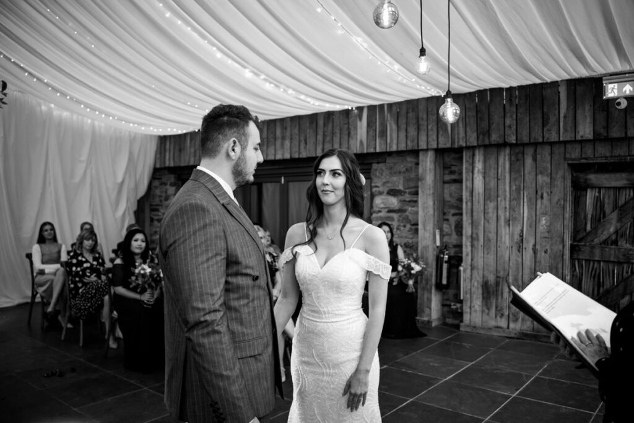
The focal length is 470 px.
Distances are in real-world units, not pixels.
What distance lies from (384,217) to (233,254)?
589 centimetres

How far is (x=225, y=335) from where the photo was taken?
4.91ft

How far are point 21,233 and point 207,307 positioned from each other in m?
8.10

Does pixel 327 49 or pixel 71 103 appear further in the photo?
pixel 71 103

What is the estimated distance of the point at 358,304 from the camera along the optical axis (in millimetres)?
2391

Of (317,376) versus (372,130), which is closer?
(317,376)

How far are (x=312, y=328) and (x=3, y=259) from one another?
757 cm

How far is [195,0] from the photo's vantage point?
155 inches

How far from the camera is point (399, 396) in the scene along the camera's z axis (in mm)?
4191

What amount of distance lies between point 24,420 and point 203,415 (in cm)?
289

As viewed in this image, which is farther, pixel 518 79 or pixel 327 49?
pixel 518 79

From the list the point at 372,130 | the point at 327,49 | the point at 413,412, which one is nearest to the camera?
the point at 413,412

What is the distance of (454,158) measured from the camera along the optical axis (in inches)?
272

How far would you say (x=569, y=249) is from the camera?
5930 mm

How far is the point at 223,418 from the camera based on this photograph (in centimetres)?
152

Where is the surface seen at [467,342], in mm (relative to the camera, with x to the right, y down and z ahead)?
(1920, 1670, 6004)

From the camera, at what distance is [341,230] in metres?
2.40

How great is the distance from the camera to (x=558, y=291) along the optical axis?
2031 millimetres

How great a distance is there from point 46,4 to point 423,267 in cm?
530

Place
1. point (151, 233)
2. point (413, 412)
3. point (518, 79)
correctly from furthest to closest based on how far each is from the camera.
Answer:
point (151, 233), point (518, 79), point (413, 412)

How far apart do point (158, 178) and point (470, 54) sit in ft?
25.1

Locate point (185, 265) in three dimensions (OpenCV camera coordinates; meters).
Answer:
(-0.42, 0.17, 1.48)

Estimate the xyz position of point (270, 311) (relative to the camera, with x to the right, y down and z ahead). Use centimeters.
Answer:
(-18, 38, 181)
